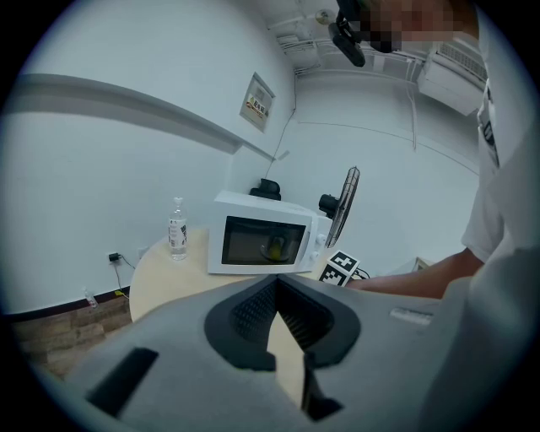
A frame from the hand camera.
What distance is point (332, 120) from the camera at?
About 139.3 centimeters
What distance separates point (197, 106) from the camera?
About 67.1 centimeters
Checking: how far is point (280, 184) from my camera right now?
About 178.5 centimeters
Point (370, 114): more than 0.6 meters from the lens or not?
Yes
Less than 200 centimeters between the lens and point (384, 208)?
Yes
